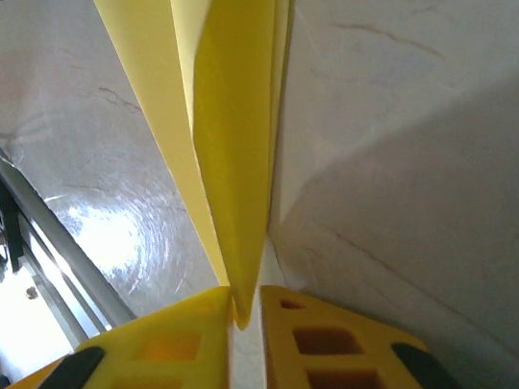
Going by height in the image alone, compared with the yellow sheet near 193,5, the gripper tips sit lower.
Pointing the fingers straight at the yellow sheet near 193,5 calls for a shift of 1.2 cm to the left and 6.7 cm up.
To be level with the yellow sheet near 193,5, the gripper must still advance 2.1 cm.
